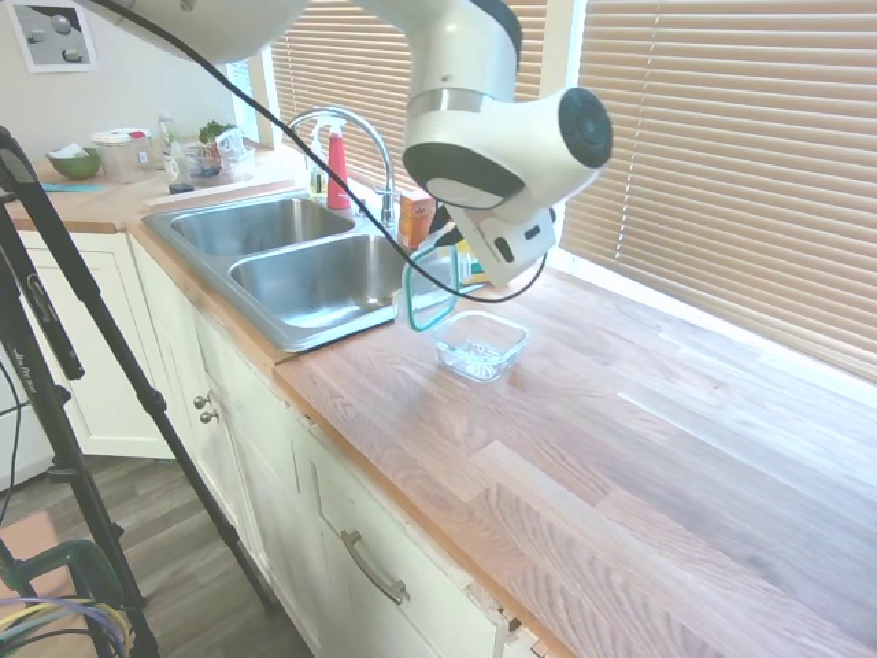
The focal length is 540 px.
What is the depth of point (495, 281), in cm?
66.5
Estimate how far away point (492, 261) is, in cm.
64.8
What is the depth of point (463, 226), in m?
0.660
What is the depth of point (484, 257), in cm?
65.8
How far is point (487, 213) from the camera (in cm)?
56.5
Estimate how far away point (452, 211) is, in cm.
66.2
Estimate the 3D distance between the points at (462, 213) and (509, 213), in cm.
10.6
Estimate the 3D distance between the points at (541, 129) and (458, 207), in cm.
21.7
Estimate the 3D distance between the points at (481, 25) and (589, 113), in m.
0.117
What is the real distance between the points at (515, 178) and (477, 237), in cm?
17.9
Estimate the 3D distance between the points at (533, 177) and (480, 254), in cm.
19.4
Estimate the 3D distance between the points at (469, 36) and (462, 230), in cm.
24.7
